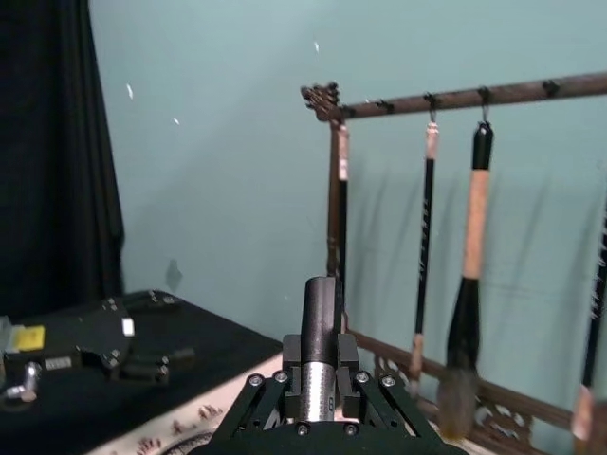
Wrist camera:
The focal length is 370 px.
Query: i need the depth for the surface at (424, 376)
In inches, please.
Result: 14.9
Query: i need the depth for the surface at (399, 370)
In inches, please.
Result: 14.2
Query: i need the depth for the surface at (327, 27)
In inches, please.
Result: 19.2
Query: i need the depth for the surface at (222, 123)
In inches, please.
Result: 25.5
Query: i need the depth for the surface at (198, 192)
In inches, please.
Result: 28.1
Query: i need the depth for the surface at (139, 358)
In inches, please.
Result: 12.9
